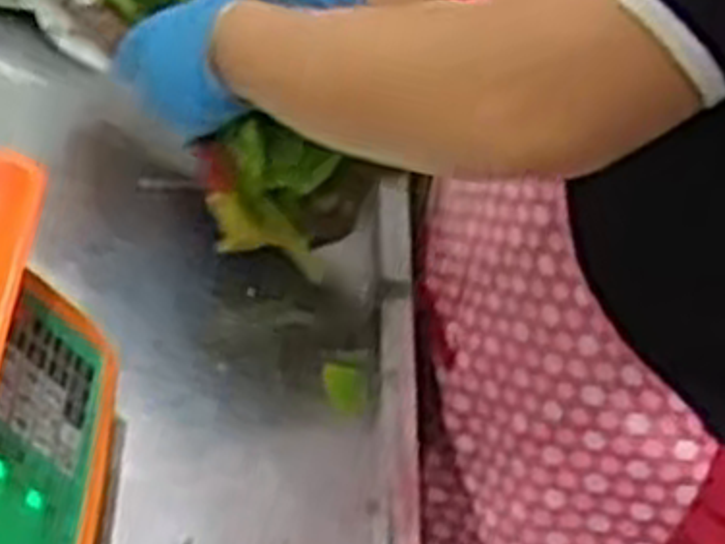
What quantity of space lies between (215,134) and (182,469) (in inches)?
7.72

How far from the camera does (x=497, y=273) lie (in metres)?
0.824

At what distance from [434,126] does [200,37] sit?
0.207 metres

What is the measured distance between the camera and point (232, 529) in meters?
0.757

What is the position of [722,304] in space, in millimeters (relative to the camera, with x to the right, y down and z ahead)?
(224, 19, 1020)

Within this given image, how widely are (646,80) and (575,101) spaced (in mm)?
28

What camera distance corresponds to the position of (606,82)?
61.3 cm

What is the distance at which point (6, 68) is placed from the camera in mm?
1070

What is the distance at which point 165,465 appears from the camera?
0.768 meters

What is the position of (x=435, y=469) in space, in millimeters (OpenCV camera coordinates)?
(39, 112, 882)

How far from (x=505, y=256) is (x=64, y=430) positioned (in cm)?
25.4

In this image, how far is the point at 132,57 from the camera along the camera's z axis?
2.755 feet

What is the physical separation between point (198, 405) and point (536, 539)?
19.3 centimetres

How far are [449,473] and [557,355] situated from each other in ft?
0.389

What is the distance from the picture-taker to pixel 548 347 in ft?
2.633

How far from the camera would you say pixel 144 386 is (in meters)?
0.854

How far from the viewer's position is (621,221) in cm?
95.4

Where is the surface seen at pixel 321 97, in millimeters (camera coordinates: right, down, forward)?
(-18, -78, 666)
